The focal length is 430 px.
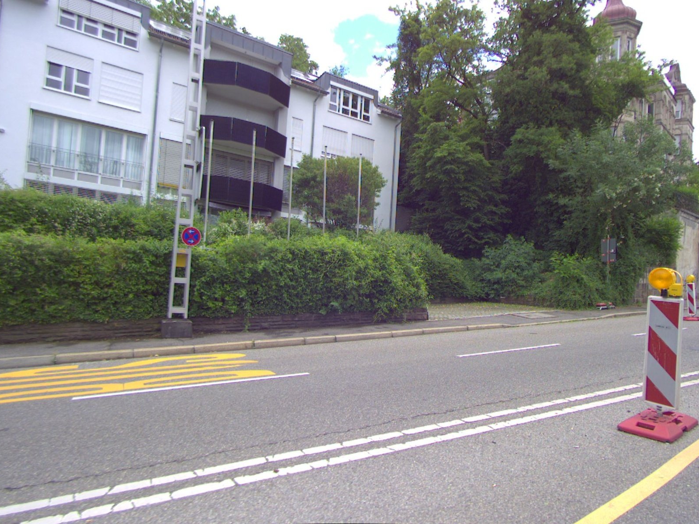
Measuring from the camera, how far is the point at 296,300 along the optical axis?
11413 millimetres

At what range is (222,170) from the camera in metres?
22.8

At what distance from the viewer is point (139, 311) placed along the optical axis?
972 cm

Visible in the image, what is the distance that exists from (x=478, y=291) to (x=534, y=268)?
278 cm

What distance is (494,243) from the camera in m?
24.4

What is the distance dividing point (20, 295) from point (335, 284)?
7.11 meters

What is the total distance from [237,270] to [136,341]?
302 centimetres

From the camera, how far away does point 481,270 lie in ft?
70.7

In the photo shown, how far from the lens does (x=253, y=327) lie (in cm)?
1069

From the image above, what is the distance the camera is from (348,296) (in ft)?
40.2

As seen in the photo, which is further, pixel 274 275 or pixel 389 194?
pixel 389 194

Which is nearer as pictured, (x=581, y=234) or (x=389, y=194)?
(x=581, y=234)

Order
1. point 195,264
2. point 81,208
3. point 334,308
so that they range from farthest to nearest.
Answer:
point 81,208 > point 334,308 > point 195,264

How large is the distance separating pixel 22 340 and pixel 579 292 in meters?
18.8

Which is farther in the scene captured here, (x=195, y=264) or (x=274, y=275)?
(x=274, y=275)

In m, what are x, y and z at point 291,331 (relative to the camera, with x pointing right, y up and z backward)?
(-1.37, -1.58, -10.15)

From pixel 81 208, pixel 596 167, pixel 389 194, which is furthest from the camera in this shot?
pixel 389 194

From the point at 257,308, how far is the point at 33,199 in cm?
859

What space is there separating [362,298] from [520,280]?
10.9 metres

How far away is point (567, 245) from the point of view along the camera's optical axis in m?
23.3

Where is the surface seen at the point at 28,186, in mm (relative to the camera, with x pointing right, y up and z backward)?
(-11530, 2615, -15466)

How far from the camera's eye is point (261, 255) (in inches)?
437

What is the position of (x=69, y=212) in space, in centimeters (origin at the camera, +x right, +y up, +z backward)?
(-893, 153, -1376)
